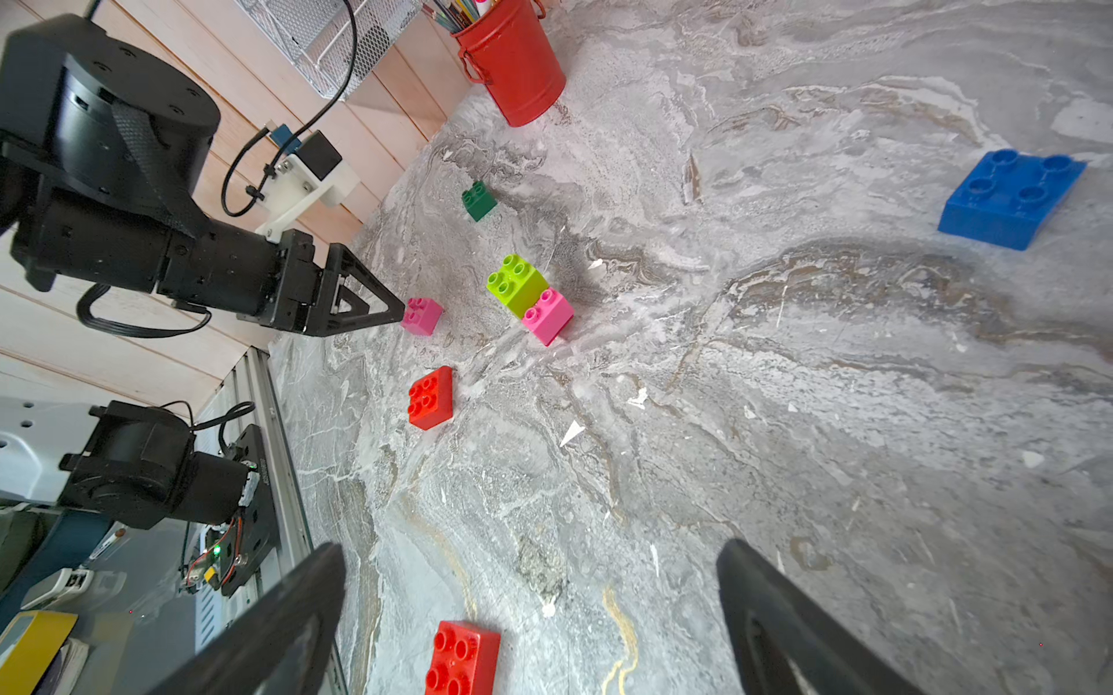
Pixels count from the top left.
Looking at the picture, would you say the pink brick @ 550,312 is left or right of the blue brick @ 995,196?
left
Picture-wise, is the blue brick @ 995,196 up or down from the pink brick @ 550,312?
up
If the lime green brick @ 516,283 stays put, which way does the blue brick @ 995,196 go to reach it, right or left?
left
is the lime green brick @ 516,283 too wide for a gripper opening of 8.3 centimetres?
no
